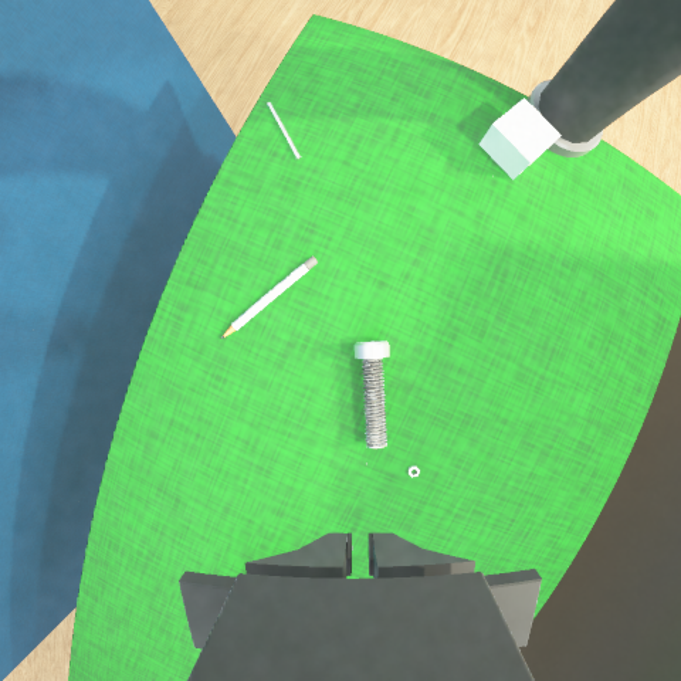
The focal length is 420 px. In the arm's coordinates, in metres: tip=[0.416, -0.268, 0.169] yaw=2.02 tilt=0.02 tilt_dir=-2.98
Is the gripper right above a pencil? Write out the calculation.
Pencil: at (271, 295)
Where the gripper would land: (358, 406)
Offset right in the image ≈ -0.078 m
Offset up in the image ≈ 0.104 m
Image right, in the arm's axes = (cos(yaw), sin(yaw)) = (cos(2.02), sin(2.02)) = (-0.434, 0.901)
Image up, in the arm's axes = (-sin(yaw), cos(yaw)) = (-0.901, -0.434)
Move = offset right × image right + offset up × image up = -0.078 × (-0.434, 0.901) + 0.104 × (-0.901, -0.434) = (-0.060, -0.115) m
Target = tip + move = (0.416, -0.268) + (-0.060, -0.115) = (0.356, -0.383) m
Distance to move = √((-0.060)² + (-0.115)²) = 0.130 m
Lined up (within 0.02 m)? 0.130 ≥ 0.02, so no
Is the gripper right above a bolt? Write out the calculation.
Bolt: at (373, 390)
Where the gripper would land: (358, 406)
Offset right in the image ≈ 0.014 m
Offset up in the image ≈ 0.019 m
Image right, in the arm's axes = (cos(yaw), sin(yaw)) = (cos(2.02), sin(2.02)) = (-0.434, 0.901)
Image up, in the arm's axes = (-sin(yaw), cos(yaw)) = (-0.901, -0.434)
Move = offset right × image right + offset up × image up = 0.014 × (-0.434, 0.901) + 0.019 × (-0.901, -0.434) = (-0.023, 0.004) m
Target = tip + move = (0.416, -0.268) + (-0.023, 0.004) = (0.393, -0.264) m
Distance to move = √((-0.023)² + 0.004²) = 0.023 m
Lined up (within 0.02 m)? 0.023 ≥ 0.02, so no
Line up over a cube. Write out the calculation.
Cube: at (518, 138)
Where the gripper would land: (358, 406)
Offset right in the image ≈ 0.148 m
Offset up in the image ≈ 0.245 m
Image right, in the arm's axes = (cos(yaw), sin(yaw)) = (cos(2.02), sin(2.02)) = (-0.434, 0.901)
Image up, in the arm's axes = (-sin(yaw), cos(yaw)) = (-0.901, -0.434)
Move = offset right × image right + offset up × image up = 0.148 × (-0.434, 0.901) + 0.245 × (-0.901, -0.434) = (-0.285, 0.027) m
Target = tip + move = (0.416, -0.268) + (-0.285, 0.027) = (0.131, -0.241) m
Distance to move = √((-0.285)² + 0.027²) = 0.286 m
Already lined up (within 0.02 m)? 0.286 ≥ 0.02, so no
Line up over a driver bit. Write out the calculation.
Driver bit: at (284, 131)
Where the gripper would land: (358, 406)
Offset right in the image ≈ -0.070 m
Offset up in the image ≈ 0.269 m
Image right, in the arm's axes = (cos(yaw), sin(yaw)) = (cos(2.02), sin(2.02)) = (-0.434, 0.901)
Image up, in the arm's axes = (-sin(yaw), cos(yaw)) = (-0.901, -0.434)
Move = offset right × image right + offset up × image up = -0.070 × (-0.434, 0.901) + 0.269 × (-0.901, -0.434) = (-0.212, -0.180) m
Target = tip + move = (0.416, -0.268) + (-0.212, -0.180) = (0.204, -0.448) m
Distance to move = √((-0.212)² + (-0.180)²) = 0.278 m
Already lined up (within 0.02 m)? 0.278 ≥ 0.02, so no
